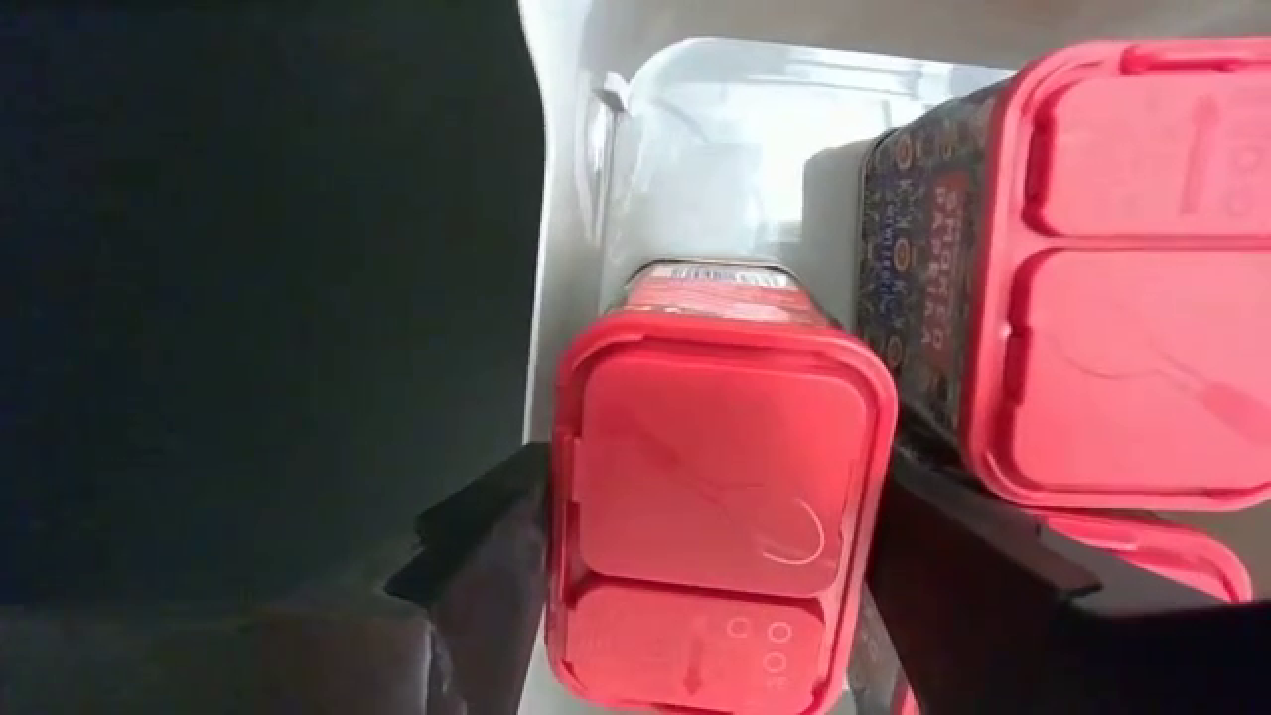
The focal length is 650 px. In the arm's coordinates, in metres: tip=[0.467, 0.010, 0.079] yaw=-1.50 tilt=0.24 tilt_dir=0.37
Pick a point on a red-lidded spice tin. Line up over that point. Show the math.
Red-lidded spice tin: pixel (719, 505)
Going straight down, the gripper lands at: (704, 470)
Error right in the image ≈ 0.002 m
Error up in the image ≈ 0.000 m
Image right, in the arm's axes = (cos(yaw), sin(yaw)) = (cos(-1.50), sin(-1.50)) = (0.071, -0.997)
Image up, in the arm's axes = (-sin(yaw), cos(yaw)) = (0.997, 0.071)
Move = error right × image right + error up × image up = 0.002 × (0.071, -0.997) + 0.000 × (0.997, 0.071) = (0.000, -0.002) m
Target = tip + move = (0.467, 0.010) + (0.000, -0.002) = (0.467, 0.008) m
Length of the move = √(0.000² + (-0.002)²) = 0.002 m
Lined up before moving (within 0.02 m)? 0.002 < 0.02, so yes
